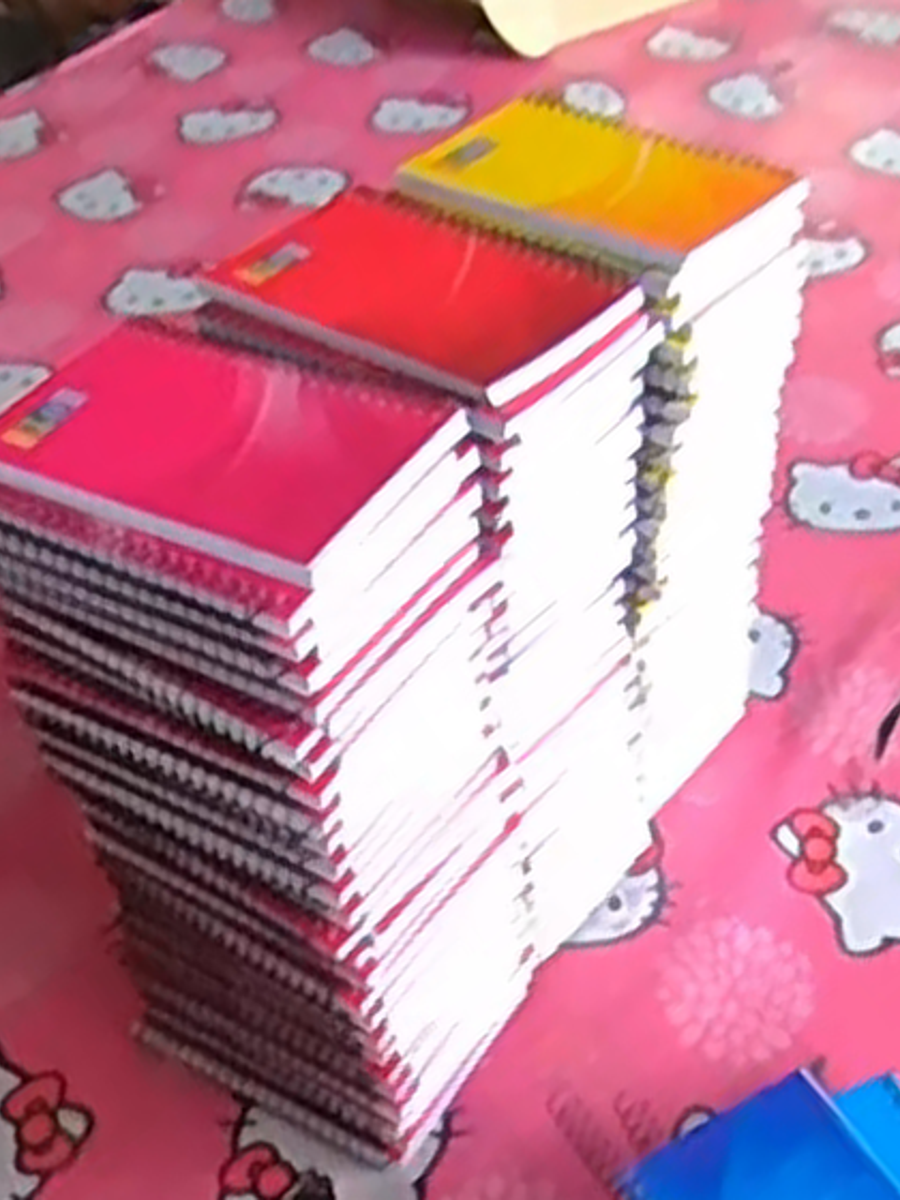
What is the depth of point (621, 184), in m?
0.596
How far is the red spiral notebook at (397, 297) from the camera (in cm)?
55.3
